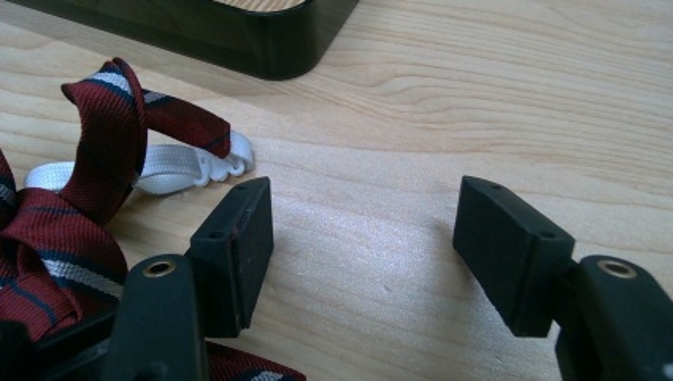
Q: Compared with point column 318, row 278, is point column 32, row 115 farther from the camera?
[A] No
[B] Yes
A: B
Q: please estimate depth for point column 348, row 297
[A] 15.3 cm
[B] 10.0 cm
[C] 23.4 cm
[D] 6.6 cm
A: B
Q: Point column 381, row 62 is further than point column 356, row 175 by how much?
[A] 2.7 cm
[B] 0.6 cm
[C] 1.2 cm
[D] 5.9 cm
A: A
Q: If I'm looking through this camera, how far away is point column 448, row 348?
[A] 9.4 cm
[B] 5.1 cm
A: A
